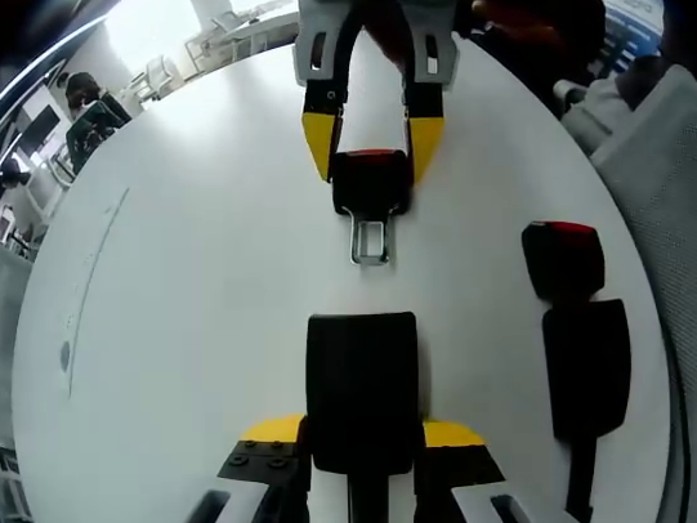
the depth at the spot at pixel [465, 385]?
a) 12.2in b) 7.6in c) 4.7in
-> c)
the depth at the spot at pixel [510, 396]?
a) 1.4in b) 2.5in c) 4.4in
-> c)
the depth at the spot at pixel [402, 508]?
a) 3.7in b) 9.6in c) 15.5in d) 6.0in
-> a)
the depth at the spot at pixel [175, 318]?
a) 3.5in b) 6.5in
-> b)
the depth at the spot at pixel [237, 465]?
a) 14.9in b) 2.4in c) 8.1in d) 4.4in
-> b)
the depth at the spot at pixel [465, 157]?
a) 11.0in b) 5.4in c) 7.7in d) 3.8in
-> c)
